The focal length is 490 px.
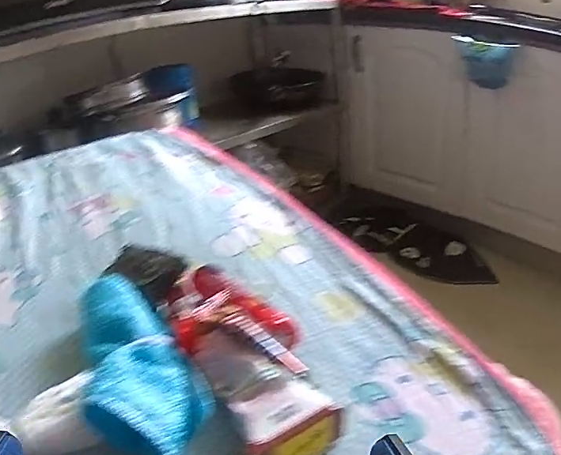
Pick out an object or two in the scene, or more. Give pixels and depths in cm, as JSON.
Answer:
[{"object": "red box", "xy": [248, 363], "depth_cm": 26.2}, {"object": "blue cloth roll", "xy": [134, 379], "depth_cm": 22.9}, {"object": "dark mat", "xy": [422, 249], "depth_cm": 152.0}]

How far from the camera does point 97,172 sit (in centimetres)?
63.3

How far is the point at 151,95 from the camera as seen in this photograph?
1190 mm

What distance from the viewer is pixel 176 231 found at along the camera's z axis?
1.498 feet

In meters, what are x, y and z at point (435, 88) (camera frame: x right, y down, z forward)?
(0.488, -0.440, 1.419)

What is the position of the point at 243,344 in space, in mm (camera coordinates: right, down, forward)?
(-21, 67, 273)

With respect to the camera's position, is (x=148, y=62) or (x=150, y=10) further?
(x=148, y=62)

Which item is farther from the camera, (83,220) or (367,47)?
(367,47)

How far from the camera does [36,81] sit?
119.6cm

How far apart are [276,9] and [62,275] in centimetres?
112.6

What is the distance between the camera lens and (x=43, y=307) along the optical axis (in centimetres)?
36.3

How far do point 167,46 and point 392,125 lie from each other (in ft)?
2.532

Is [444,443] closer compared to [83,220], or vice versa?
[444,443]

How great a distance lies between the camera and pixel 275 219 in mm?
471

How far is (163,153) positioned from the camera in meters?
0.682

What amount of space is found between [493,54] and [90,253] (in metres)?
1.156

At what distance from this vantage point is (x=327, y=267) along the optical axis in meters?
0.398

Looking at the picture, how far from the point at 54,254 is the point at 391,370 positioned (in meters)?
0.335
